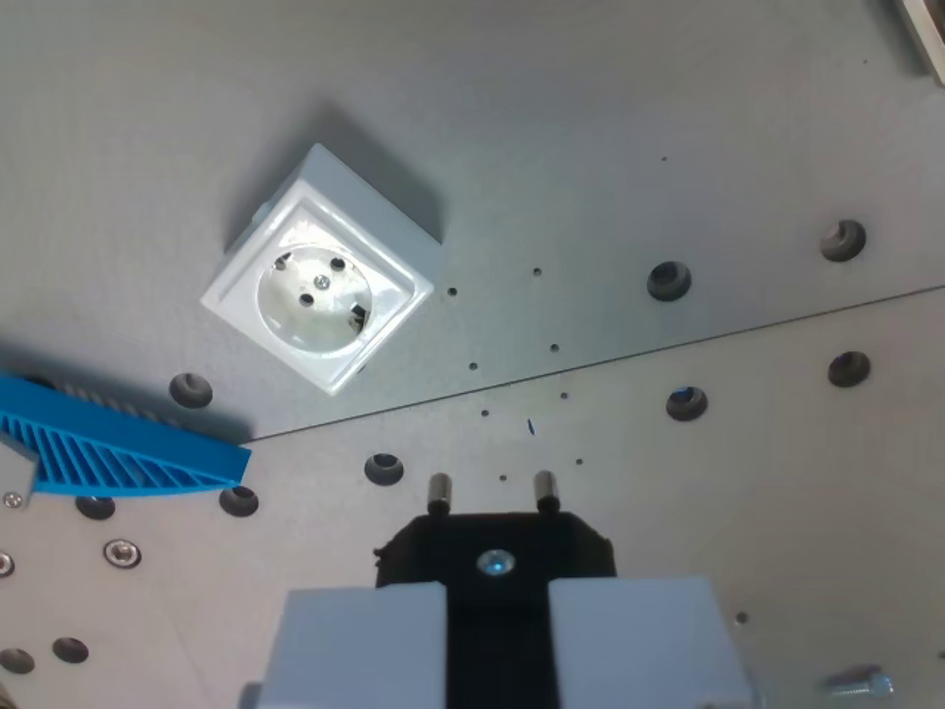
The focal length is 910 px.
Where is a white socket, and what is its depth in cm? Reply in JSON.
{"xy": [330, 266], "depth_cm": 33.3}
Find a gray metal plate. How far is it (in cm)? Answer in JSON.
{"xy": [588, 144], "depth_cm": 34.8}
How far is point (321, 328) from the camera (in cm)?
33.7
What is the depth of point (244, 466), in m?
0.39
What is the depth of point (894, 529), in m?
0.44
